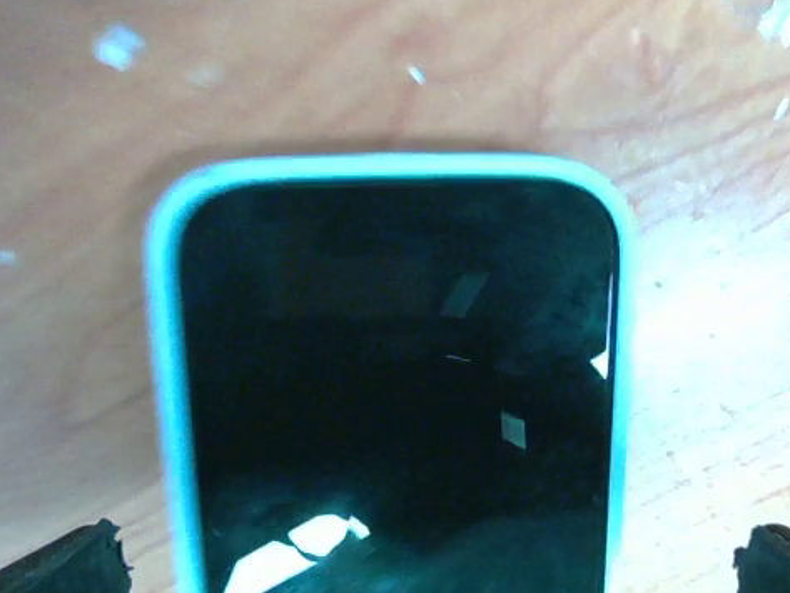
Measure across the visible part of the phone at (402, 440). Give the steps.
Actual size ≈ 8.3 cm
Endpoints: (161, 440), (623, 440)
Apparent size = 623 − 161 = 462 px
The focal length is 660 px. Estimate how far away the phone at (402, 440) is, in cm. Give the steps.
Distance from the camera = focal length × actual size ÷ apparent size = 660 × 8.3 ÷ 462 = 11.9 cm
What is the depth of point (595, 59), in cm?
10.6
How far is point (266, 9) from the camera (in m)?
0.099
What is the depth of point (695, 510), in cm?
12.8
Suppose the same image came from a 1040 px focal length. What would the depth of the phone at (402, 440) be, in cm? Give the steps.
Distance from the camera = focal length × actual size ÷ apparent size = 1040 × 8.3 ÷ 462 = 18.7 cm
